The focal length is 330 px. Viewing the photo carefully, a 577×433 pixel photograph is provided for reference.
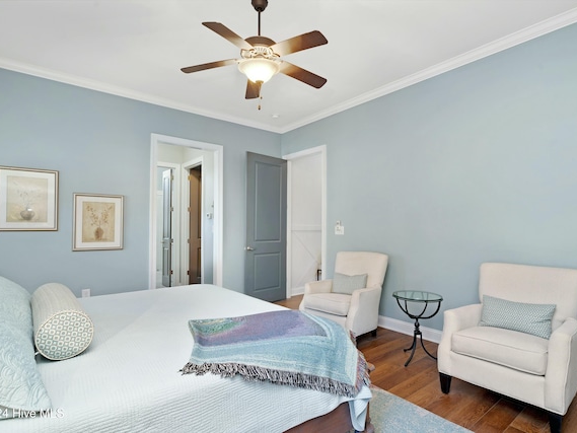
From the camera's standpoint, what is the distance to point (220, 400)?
48.2 inches

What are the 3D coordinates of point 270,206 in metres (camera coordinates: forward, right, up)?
(5.18, -0.29, 0.16)

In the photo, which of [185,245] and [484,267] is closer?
[484,267]

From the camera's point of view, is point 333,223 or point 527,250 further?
point 333,223

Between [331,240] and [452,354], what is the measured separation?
2478 millimetres

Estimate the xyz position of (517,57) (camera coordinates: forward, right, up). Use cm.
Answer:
(285, 203, 141)

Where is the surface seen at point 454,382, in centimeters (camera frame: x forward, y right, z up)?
(250, 129, -129)

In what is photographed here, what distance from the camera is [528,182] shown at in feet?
9.04

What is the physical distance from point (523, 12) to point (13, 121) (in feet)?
15.7

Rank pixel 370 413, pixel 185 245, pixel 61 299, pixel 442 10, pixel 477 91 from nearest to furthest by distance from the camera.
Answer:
pixel 61 299 < pixel 370 413 < pixel 442 10 < pixel 477 91 < pixel 185 245

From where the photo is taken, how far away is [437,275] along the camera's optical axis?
337 centimetres

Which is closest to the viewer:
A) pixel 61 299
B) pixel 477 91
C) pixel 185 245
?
pixel 61 299

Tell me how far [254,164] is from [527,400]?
4060 mm

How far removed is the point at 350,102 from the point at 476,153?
70.5 inches

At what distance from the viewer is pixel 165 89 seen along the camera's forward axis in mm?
3995

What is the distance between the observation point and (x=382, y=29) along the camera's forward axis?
274 centimetres

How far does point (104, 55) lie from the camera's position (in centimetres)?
320

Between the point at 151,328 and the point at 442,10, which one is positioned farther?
the point at 442,10

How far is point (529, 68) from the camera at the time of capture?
277cm

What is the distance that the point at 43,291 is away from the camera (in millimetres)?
1822

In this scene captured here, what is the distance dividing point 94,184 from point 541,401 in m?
4.47

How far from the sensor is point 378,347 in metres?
3.23

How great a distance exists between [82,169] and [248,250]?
2.34 m
